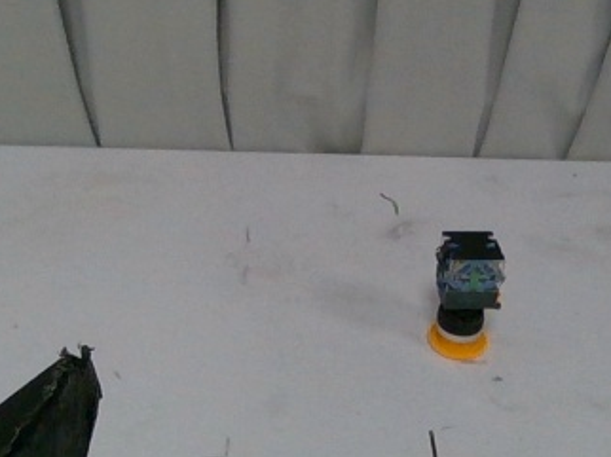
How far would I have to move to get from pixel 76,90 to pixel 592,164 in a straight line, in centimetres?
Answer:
Approx. 47.3 centimetres.
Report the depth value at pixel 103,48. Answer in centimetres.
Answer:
Approx. 63.2 centimetres.
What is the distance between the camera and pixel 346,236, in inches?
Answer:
Approx. 23.2 inches.
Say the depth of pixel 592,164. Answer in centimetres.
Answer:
Approx. 69.8 centimetres.
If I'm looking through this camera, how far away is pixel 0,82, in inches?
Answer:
Approx. 25.6 inches.
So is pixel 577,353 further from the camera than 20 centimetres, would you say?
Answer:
Yes.
